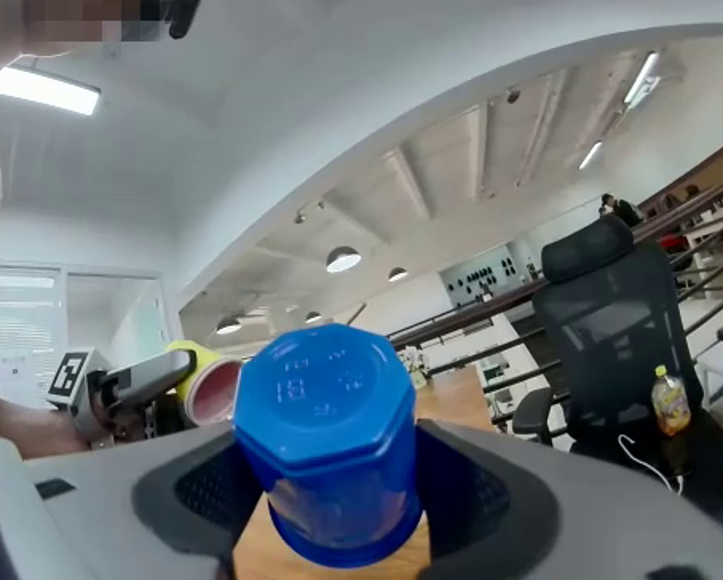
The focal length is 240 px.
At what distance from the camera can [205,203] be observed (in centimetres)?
211.2

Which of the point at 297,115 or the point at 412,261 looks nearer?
the point at 297,115

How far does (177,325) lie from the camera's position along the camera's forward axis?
2.051 meters

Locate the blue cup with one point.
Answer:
(327, 436)

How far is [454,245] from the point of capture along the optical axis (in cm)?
661.2

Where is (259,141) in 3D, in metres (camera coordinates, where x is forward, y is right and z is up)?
(1.827, -0.870, 1.312)

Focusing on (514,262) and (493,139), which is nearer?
(493,139)

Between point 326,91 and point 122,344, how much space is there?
10.179ft

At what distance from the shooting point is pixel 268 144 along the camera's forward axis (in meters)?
1.773

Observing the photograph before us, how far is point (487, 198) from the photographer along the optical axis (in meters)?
6.120

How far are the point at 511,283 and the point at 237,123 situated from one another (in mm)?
7878

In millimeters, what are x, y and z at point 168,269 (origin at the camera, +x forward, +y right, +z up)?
(2170, -2093, 254)

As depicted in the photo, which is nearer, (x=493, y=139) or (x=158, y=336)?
(x=158, y=336)

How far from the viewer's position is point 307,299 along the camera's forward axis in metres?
7.679

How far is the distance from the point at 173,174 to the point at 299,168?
1979 millimetres

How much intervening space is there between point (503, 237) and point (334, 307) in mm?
5465

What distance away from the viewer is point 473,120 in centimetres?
342.2

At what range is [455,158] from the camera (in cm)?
451.4
